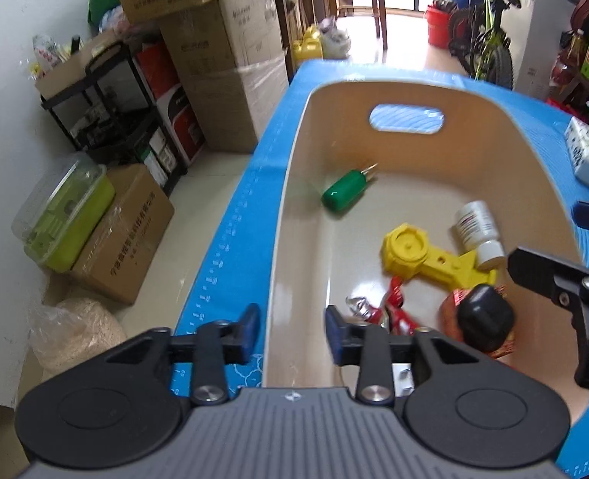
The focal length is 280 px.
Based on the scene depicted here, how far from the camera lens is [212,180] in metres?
1.004

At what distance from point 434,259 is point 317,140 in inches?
6.12

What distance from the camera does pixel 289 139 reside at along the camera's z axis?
377mm

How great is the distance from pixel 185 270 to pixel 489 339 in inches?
31.43

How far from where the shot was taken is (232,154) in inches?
42.14

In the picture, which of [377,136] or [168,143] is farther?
[168,143]

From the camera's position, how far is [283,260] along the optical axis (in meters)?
0.157

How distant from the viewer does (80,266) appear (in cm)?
59.1

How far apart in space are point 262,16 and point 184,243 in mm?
824

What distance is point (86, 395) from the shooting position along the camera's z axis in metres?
0.047

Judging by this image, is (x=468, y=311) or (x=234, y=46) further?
(x=234, y=46)

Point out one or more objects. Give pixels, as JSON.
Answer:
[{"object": "black rack", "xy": [114, 108]}]

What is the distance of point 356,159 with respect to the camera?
309 millimetres

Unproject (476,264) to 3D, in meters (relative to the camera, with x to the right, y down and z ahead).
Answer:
(0.163, 0.022, 0.217)

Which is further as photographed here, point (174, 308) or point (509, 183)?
point (174, 308)

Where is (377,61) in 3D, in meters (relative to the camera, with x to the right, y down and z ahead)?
(0.491, -1.062, 1.407)

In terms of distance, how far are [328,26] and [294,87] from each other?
1365 millimetres

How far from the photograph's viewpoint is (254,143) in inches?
39.62
